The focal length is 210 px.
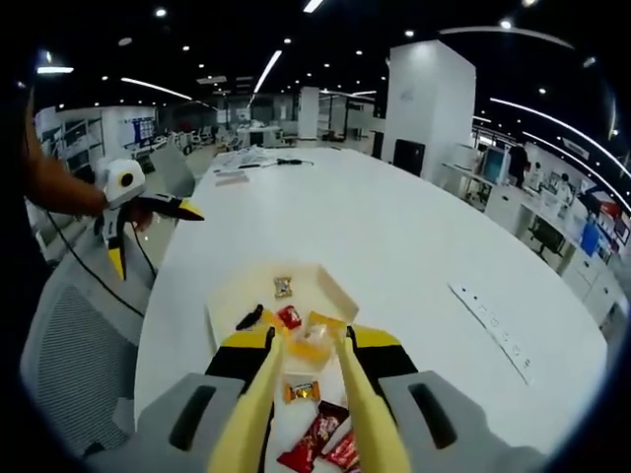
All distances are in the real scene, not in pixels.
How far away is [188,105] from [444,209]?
7.644 meters

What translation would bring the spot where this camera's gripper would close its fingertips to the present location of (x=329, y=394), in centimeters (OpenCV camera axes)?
(0.9, 13.4, 7.2)

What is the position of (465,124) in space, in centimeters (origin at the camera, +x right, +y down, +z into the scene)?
(233.5, -173.4, 218.7)

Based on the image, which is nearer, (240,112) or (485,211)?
(485,211)

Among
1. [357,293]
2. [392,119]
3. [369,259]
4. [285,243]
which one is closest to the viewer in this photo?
[357,293]

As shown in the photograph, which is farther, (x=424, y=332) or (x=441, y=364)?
(x=424, y=332)

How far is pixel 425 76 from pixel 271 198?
291.3cm

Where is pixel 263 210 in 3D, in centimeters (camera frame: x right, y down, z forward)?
(-14.5, -8.2, 60.4)

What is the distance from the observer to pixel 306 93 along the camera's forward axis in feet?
17.611

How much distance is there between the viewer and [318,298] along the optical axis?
329 mm

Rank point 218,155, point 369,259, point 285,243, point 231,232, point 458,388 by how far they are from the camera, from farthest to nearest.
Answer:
point 218,155, point 231,232, point 285,243, point 369,259, point 458,388

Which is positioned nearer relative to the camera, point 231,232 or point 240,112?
point 231,232

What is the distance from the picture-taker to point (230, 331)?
26.0 cm

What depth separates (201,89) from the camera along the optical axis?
4.802 meters

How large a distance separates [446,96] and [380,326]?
3.116 meters

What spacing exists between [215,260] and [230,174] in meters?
0.649

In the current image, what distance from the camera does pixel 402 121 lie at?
2.559 metres

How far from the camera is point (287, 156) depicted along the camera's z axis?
4.296 feet

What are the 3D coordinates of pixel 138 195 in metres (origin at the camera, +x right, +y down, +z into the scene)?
(-0.296, -0.072, 0.257)

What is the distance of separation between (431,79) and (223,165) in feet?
9.116

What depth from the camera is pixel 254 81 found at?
501.0 centimetres

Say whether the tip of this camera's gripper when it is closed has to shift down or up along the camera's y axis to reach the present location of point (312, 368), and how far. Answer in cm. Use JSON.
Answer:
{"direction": "down", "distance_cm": 9.7}

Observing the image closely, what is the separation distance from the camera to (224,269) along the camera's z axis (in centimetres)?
38.0

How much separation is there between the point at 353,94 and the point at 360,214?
6.790m

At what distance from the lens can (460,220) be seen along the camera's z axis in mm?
642

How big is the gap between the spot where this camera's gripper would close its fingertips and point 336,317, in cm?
18.0

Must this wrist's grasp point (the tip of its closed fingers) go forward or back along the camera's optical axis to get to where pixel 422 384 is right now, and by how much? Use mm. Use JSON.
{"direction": "back", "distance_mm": 77}
